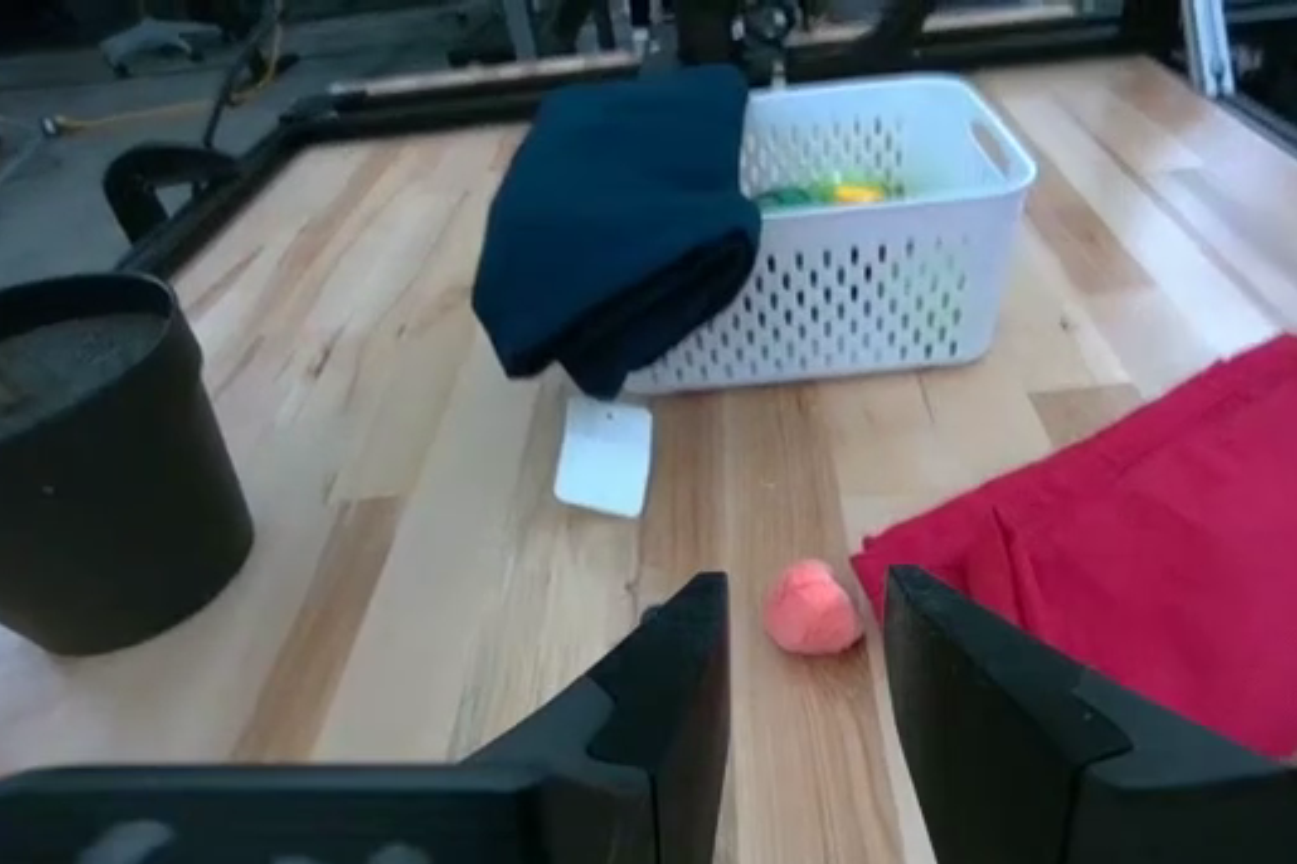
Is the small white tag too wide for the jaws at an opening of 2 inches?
no

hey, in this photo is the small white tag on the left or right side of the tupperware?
left

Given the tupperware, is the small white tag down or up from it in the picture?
down

